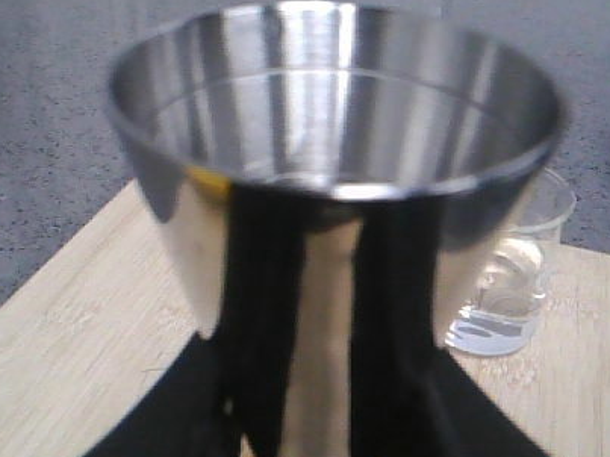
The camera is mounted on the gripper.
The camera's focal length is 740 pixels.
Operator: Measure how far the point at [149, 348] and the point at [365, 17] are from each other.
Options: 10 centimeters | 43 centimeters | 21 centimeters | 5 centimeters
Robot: 21 centimeters
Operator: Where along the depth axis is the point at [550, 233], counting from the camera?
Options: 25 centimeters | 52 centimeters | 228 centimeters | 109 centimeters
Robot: 25 centimeters
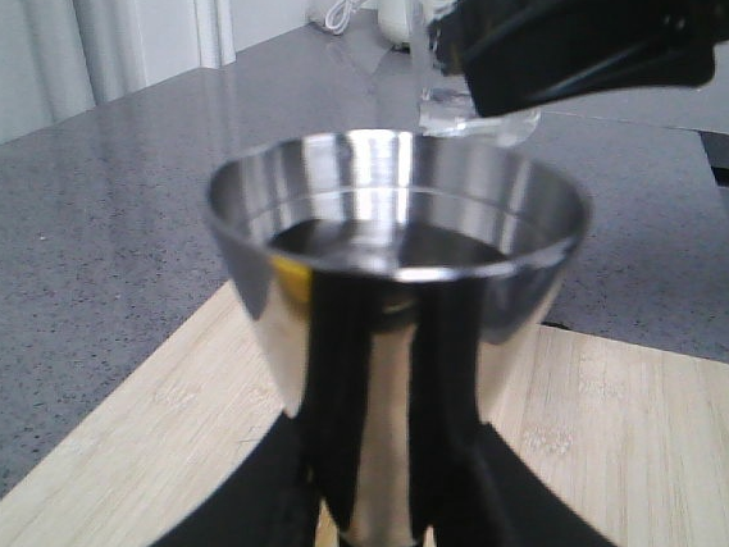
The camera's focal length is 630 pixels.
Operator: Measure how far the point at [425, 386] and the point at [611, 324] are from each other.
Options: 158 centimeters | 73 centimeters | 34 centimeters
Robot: 34 centimeters
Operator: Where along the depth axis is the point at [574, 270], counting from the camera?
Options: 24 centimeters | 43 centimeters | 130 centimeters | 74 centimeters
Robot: 43 centimeters
